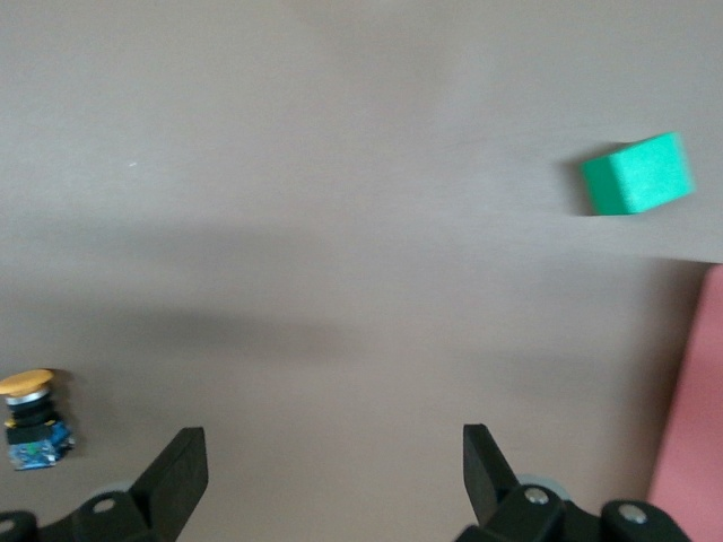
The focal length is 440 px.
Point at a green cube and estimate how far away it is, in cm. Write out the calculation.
Position in the image: (634, 180)
Endpoints: (628, 146), (649, 209)
Apparent span = sqrt((649 - 628)**2 + (209 - 146)**2) = 66 px
True span ~ 5.0 cm
Distance from the camera = focal length * true span / apparent span = 440 * 5.0 / 66 = 33.3 cm
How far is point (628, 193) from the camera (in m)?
0.327
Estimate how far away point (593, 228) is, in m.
0.377
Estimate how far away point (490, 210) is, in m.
0.374
